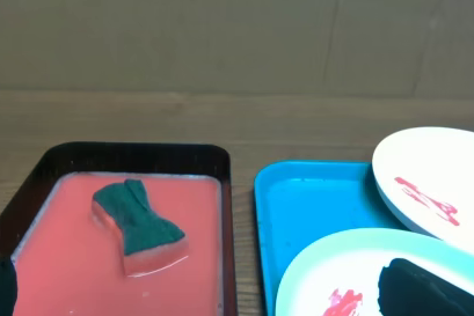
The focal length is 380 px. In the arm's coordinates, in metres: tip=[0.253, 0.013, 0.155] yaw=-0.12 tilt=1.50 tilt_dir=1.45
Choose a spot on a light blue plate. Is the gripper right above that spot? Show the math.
Light blue plate: at (341, 263)
Spot straight below the gripper: below the image
Error right in the image ≈ 0.115 m
Error up in the image ≈ 0.145 m
Image right, in the arm's axes = (cos(yaw), sin(yaw)) = (cos(-0.12), sin(-0.12)) = (0.993, -0.120)
Image up, in the arm's axes = (-sin(yaw), cos(yaw)) = (0.120, 0.993)
Move = error right × image right + error up × image up = 0.115 × (0.993, -0.120) + 0.145 × (0.120, 0.993) = (0.132, 0.130) m
Goal = tip + move = (0.253, 0.013) + (0.132, 0.130) = (0.385, 0.143) m
Length of the move = √(0.132² + 0.130²) = 0.185 m
Lined up (within 0.02 m)? 0.185 ≥ 0.02, so no
